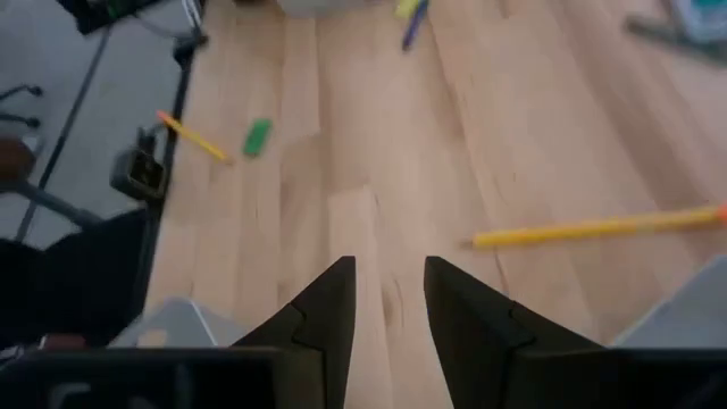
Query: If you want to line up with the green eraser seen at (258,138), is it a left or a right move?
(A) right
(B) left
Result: (B) left
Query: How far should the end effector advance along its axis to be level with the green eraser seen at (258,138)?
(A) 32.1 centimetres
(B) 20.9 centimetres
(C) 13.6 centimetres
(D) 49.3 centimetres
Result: (A) 32.1 centimetres
